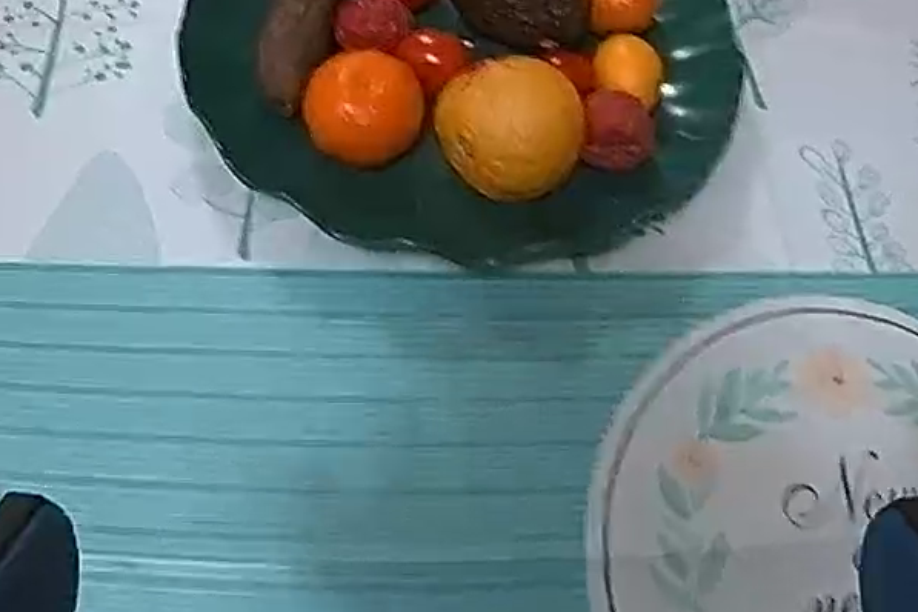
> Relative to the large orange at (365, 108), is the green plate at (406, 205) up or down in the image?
Down.
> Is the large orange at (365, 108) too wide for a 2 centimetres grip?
Yes.
